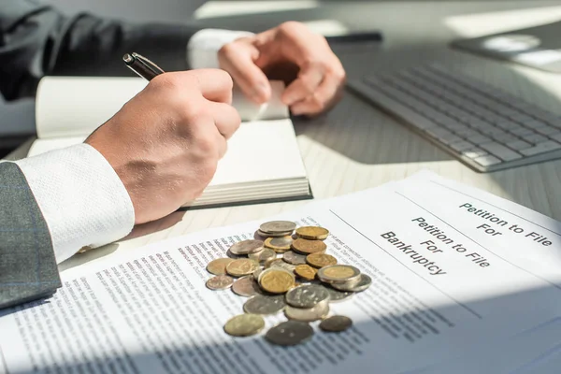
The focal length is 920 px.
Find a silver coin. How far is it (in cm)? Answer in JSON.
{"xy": [289, 333], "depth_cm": 49.1}
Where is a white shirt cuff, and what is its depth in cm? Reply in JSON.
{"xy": [79, 198], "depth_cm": 57.7}
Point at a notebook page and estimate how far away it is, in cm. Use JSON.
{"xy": [108, 99], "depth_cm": 75.0}
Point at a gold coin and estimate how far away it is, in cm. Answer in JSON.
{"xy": [338, 274], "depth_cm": 53.1}
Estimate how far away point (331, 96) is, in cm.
80.2
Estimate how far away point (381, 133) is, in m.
0.77
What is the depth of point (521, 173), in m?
0.66
